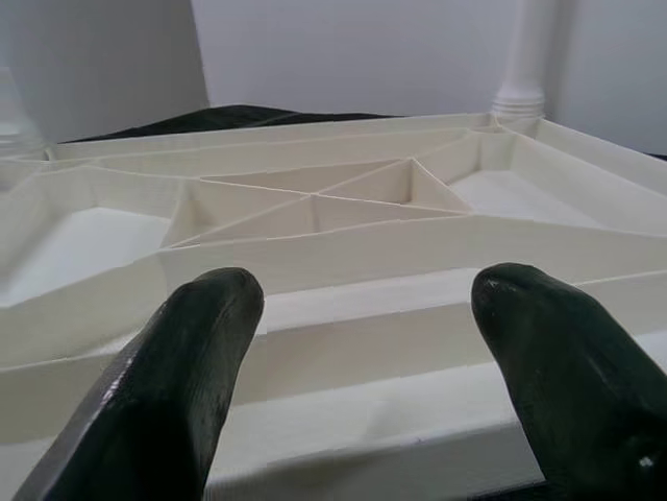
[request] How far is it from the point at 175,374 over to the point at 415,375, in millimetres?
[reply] 103 millimetres
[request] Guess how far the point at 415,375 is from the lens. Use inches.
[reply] 5.8 inches
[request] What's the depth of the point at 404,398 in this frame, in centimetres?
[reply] 13.8 centimetres
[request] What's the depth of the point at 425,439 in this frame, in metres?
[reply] 0.119 metres
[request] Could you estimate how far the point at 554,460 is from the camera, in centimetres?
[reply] 7.1 centimetres
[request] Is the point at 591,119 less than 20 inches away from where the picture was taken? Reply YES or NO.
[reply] YES
